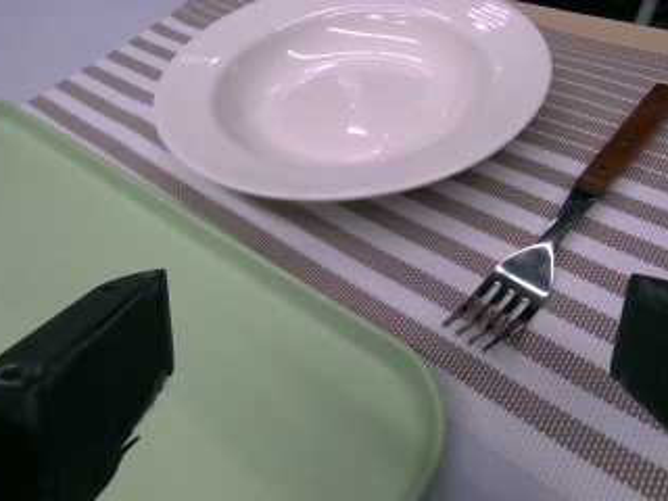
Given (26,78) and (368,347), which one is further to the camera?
(26,78)

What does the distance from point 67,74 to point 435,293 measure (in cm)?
33.4

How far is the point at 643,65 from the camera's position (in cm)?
27.3

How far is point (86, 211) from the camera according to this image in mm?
247

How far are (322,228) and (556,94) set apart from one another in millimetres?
163

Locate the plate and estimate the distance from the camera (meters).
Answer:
(353, 88), 0.277 meters

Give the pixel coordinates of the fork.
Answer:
(558, 224)

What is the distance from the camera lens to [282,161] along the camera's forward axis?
0.754 feet

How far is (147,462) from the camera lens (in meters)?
0.16

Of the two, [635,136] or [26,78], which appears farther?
[26,78]

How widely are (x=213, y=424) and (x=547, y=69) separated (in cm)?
21.8

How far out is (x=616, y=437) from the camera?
0.482 feet

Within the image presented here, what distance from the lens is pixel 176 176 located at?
259mm

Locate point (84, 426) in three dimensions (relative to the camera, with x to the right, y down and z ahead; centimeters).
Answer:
(-3.4, 2.4, 6.3)

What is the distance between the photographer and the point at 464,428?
15.6 cm

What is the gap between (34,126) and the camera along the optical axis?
11.49 inches

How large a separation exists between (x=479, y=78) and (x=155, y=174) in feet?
0.62

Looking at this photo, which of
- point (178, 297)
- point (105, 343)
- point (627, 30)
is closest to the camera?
point (105, 343)

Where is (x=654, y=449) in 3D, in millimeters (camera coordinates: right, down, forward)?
(104, 65, 143)

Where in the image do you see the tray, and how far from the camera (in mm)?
(218, 366), 180 mm
